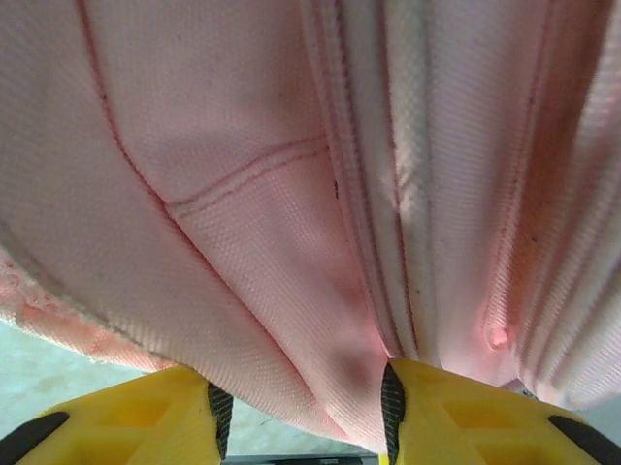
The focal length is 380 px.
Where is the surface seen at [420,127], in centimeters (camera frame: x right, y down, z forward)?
(2.3, -2.2, 7.6)

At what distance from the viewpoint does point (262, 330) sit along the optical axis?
0.299 ft

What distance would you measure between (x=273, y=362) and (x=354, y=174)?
0.159 feet

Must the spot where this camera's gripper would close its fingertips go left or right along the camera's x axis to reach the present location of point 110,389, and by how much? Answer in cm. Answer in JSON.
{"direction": "left", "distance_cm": 3.8}

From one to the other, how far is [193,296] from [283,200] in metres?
0.029

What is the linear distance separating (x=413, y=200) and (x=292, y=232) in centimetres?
2.9

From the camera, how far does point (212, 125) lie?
78mm

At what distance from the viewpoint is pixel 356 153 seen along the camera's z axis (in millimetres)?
80

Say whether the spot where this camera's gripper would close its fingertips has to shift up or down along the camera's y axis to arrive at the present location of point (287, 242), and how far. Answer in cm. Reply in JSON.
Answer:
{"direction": "up", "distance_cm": 3.3}

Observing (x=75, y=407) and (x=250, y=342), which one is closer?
(x=75, y=407)

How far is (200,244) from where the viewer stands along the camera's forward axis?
0.080 metres

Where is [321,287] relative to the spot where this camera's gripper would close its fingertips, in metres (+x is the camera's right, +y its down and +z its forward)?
(0.004, -0.021, 0.005)

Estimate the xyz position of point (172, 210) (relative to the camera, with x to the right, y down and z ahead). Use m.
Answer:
(-0.027, -0.005, 0.078)

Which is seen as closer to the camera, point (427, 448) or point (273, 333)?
point (427, 448)

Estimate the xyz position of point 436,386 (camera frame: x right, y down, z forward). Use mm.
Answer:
(26, 30, 74)

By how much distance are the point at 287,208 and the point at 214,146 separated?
2.2 cm

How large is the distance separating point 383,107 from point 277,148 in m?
0.025

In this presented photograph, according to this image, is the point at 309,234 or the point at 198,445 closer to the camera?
the point at 198,445

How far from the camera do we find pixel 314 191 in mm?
91

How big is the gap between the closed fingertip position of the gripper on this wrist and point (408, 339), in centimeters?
3.2

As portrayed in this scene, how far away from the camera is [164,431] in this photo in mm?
59

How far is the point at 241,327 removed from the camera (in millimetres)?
86

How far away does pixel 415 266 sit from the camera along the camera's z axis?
9.4cm

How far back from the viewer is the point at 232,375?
0.273ft
